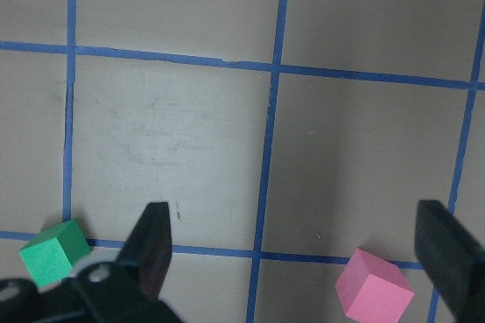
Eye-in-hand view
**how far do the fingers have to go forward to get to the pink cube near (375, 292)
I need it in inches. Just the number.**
10.7

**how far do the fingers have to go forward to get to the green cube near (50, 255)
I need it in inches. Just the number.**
10.2

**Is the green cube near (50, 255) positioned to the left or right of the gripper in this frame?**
left

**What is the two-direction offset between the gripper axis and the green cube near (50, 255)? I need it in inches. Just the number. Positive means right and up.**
-10.0, -7.1

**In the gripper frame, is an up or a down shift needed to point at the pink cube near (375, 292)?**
down

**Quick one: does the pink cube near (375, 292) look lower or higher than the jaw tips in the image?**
lower

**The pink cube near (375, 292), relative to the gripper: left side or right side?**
right

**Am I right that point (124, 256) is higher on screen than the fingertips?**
no

